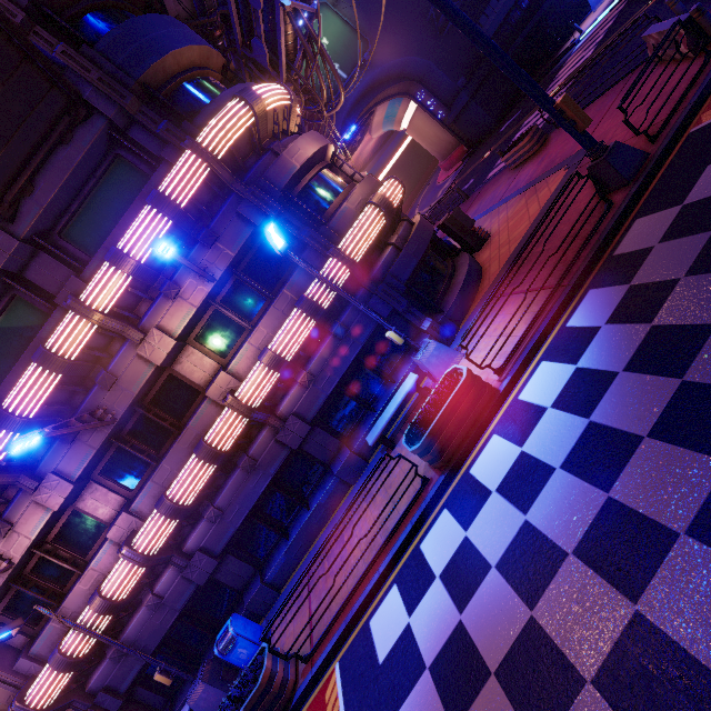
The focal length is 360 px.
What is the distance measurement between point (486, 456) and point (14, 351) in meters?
13.2

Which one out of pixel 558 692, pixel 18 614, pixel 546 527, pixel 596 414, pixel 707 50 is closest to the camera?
pixel 558 692

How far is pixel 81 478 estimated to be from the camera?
34.3 feet

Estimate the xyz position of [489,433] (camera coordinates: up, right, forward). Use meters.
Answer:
(-1.65, 2.82, 7.50)

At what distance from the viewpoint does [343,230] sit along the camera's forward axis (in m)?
11.0

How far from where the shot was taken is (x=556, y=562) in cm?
471

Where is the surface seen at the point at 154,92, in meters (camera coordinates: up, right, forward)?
(7.42, -5.66, 10.04)

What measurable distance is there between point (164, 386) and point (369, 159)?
222ft

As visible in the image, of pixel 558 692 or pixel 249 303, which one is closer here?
pixel 558 692

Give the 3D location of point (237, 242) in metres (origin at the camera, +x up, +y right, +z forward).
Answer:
(3.34, -3.50, 10.52)

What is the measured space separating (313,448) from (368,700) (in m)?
6.55

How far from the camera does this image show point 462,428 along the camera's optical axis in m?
7.68

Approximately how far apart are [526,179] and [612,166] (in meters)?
7.91

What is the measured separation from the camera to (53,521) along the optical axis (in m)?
10.5

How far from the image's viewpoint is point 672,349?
201 inches

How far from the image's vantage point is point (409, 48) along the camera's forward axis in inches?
1268

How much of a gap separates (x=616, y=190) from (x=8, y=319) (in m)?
16.7

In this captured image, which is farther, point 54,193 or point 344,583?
point 54,193

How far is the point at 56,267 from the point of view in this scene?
33.4 feet

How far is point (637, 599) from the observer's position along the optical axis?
3.76 m

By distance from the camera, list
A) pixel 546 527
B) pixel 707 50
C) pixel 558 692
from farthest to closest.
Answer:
1. pixel 707 50
2. pixel 546 527
3. pixel 558 692

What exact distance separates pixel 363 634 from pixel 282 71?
19077mm
